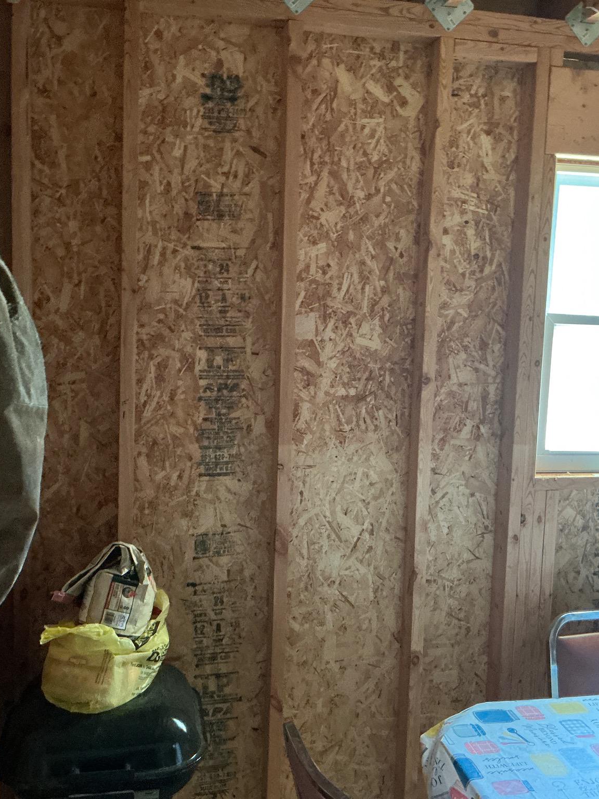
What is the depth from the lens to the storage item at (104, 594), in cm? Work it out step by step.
Opposite edges: (79, 622), (147, 560)
Actual size parallel to the image plane ~ 21.1 cm
Size in the image = sqrt((147 - 79)**2 + (622 - 560)**2) = 92 px
Focal length ~ 860 px
Distance from the camera = focal length * actual size / size in the image = 860 * 21.1 / 92 = 197.2 cm
